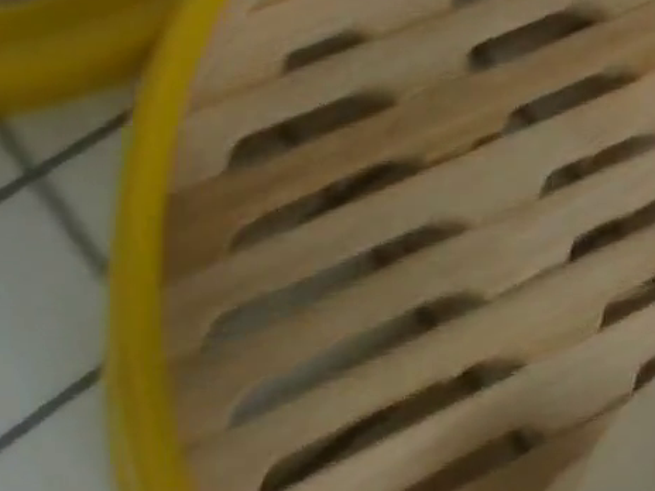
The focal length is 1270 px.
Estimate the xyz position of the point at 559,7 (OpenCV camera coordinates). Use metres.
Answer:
(0.045, -0.046, 0.247)

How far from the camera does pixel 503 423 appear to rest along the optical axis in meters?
0.220

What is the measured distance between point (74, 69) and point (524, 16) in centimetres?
8.7

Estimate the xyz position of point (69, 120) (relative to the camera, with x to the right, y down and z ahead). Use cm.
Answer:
(-5.2, -2.5, 26.4)

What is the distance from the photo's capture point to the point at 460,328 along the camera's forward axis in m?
0.224

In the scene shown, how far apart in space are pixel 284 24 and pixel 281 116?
0.017m

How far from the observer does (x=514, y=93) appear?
0.238 metres

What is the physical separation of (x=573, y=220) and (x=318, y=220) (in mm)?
48

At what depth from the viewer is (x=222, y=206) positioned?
0.708ft

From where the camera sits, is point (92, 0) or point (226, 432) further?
point (92, 0)

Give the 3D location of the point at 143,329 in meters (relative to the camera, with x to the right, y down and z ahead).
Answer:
(-0.027, 0.012, 0.187)

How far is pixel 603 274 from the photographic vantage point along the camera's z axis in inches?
9.16

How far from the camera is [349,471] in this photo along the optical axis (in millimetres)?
208

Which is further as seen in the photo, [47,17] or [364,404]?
[47,17]

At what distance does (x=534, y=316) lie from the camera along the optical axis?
22.8 cm

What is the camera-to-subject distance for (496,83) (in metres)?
0.238

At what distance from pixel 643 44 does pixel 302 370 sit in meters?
0.094

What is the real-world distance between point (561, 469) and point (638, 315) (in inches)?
1.45

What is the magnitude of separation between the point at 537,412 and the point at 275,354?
4.8 cm

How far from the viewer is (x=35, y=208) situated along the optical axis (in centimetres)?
25.7

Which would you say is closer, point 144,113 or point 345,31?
point 144,113
